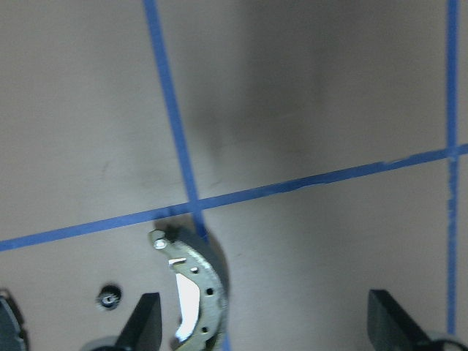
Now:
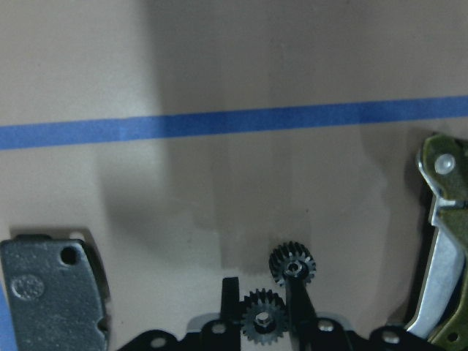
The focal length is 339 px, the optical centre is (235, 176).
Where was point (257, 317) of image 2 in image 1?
on the gripper
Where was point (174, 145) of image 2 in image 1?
[41, 246]
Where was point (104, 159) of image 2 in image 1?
[10, 256]
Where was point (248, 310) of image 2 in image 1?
on the gripper
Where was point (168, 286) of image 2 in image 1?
[56, 312]
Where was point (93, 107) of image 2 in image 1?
[1, 235]
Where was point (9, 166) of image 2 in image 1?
out of view
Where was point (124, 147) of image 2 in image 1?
[18, 250]
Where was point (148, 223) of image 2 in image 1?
[38, 283]
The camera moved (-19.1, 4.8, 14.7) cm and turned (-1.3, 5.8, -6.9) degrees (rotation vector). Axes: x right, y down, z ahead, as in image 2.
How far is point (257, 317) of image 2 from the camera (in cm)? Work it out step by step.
Match in image 1: it moves with the camera, so can't triangulate
Estimated depth ~ 12.3 cm
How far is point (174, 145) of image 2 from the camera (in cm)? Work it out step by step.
Match in image 1: (41, 246)
Lens distortion: small
With the camera's turn undone = (41, 246) rotated by (1.3, -5.8, 6.9) degrees = (-14, 215)
Parallax in x = -14 - 174 = -188 px
Pixels from centre = -14 - 235 = -249 px
Depth = (focal length * move right - pixels from centre * move ahead) / parallax = (339 * (-19.1) - (-249) * 14.7) / (-188) = (-6474.9 - (-3660.3)) / (-188) = -2814.6 / (-188) = 15.0 cm
